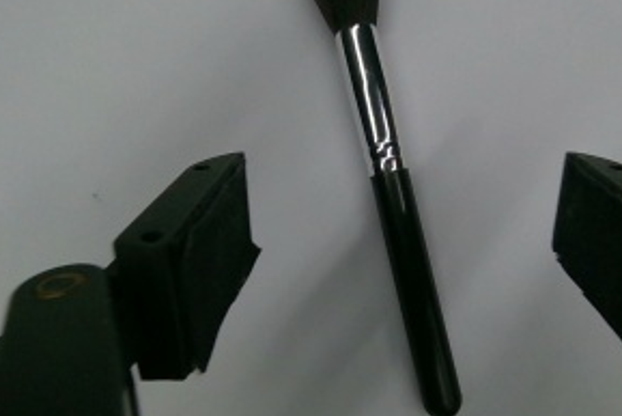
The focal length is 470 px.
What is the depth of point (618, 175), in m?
0.087
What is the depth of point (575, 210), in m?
0.095
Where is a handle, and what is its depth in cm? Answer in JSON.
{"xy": [427, 335], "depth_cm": 13.8}
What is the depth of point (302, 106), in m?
0.152
